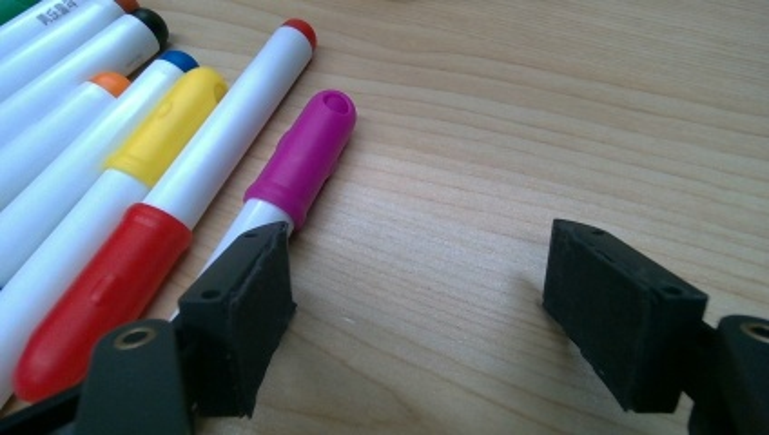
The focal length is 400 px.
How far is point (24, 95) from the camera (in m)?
0.12
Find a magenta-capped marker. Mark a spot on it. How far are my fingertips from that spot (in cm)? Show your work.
Where the fingertips would meet: at (415, 240), depth ≈ 11.2 cm
Magenta-capped marker: at (309, 154), depth ≈ 11.3 cm
Ahead = object depth - fingertip depth = 11.3 - 11.2 = 0.1 cm
Right of the fingertips ≈ -3.0 cm
Down from the fingertips ≈ -2.4 cm
Distance = √(ahead² + right² + down²) = √(0.1² + (-3.0)² + (-2.4)²) = 3.8 cm
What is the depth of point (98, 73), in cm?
13.4
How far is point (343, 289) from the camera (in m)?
0.11
